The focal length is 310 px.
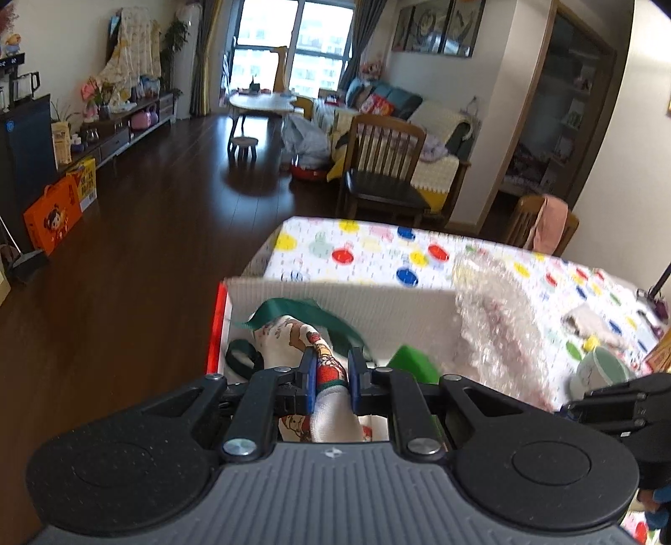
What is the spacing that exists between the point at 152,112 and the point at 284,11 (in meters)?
2.468

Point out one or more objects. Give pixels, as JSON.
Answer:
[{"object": "bubble wrap", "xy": [495, 319]}]

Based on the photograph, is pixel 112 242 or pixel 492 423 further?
pixel 112 242

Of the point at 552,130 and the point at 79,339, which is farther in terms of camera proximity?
the point at 552,130

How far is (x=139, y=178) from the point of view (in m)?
2.074

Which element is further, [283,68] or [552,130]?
[283,68]

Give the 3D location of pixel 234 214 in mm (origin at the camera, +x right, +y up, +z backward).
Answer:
(-621, 414, -1893)

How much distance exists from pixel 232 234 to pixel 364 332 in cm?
156.4

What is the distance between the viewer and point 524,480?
0.041 meters

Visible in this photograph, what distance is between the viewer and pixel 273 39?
11.698 ft

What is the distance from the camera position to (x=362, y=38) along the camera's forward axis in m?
3.506

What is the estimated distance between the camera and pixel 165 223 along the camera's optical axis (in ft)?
5.533

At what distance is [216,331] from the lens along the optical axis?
0.691ft

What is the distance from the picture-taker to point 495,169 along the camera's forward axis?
6.619 feet

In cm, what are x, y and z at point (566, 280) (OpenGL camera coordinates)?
(57.4, -0.1, -61.8)

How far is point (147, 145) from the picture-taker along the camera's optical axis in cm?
264.2

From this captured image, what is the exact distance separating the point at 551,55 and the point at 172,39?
4.575 m

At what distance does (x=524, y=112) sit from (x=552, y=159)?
49.75 inches
